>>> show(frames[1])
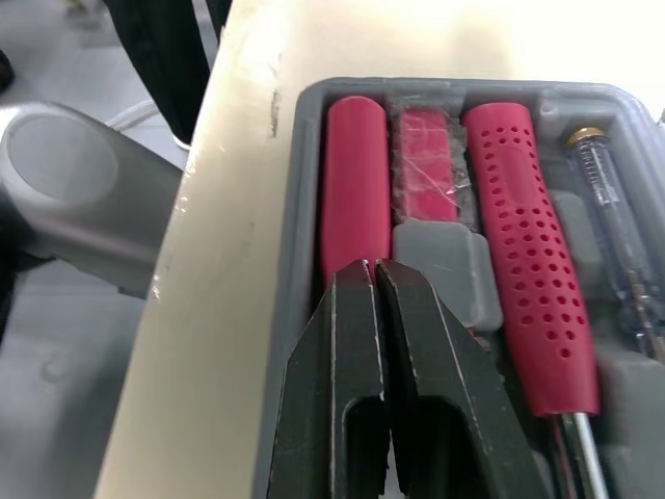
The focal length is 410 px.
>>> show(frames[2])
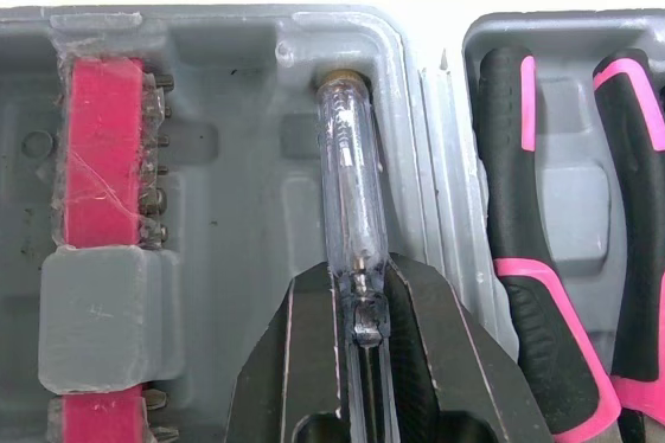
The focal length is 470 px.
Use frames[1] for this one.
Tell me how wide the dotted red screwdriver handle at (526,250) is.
Best guess: 0.020 metres.
